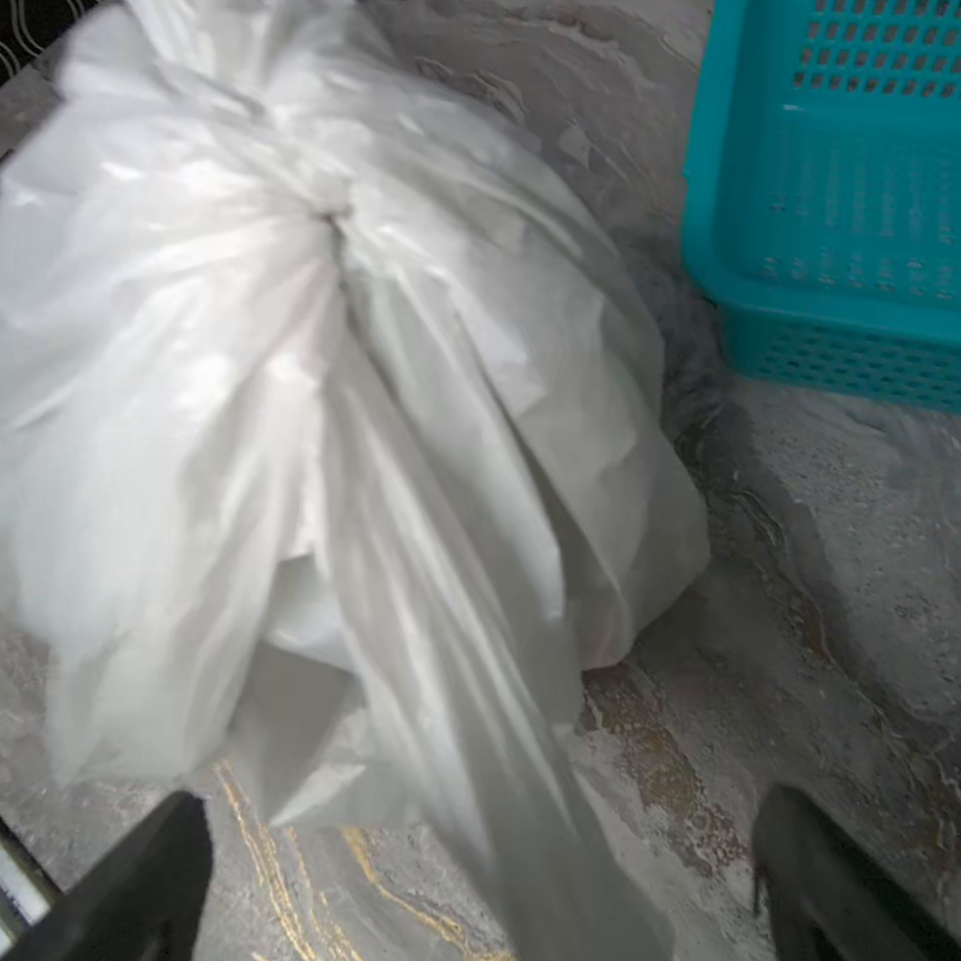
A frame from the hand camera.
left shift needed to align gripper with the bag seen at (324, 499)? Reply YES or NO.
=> YES
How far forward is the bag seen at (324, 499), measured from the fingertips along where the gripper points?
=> 24 mm
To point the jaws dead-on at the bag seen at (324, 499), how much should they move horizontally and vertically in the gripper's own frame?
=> 26 mm left and 38 mm up
